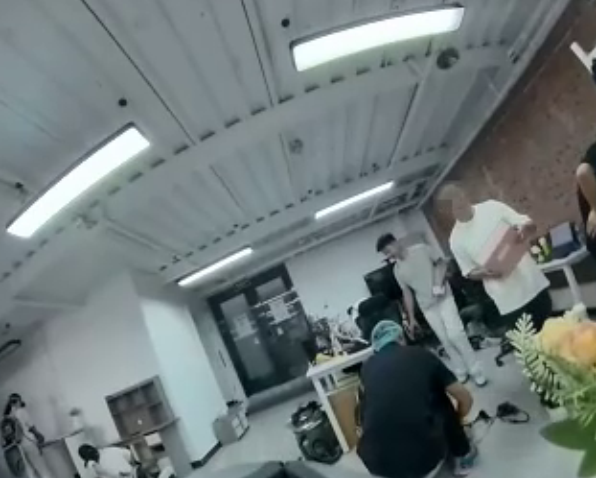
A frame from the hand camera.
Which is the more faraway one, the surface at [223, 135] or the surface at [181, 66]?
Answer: The surface at [223, 135].
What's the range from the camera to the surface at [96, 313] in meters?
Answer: 3.48 m.
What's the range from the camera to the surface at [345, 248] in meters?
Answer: 4.88 m.
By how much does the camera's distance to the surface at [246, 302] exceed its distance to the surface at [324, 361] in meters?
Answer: 2.25 m.
